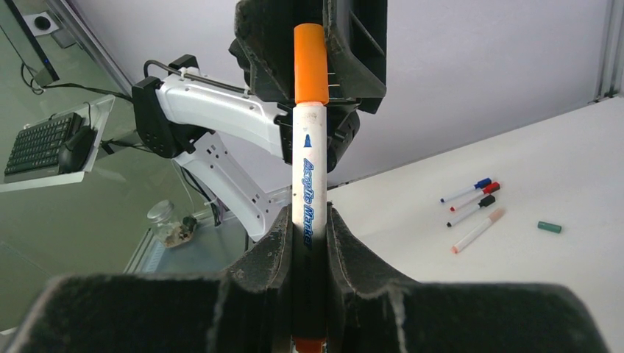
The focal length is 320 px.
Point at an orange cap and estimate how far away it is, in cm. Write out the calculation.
Pixel: (310, 51)
Edge pixels: (294, 64), (326, 63)
Apparent size = sqrt((326 - 294)**2 + (64 - 63)**2) = 32 px
Actual size ~ 1.2 cm
Distance = focal length * actual size / apparent size = 320 * 1.2 / 32 = 12.0 cm
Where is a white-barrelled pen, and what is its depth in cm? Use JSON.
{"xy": [494, 216], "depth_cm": 56.6}
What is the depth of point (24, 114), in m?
0.85
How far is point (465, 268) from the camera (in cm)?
51.8
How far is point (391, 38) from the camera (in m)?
0.67
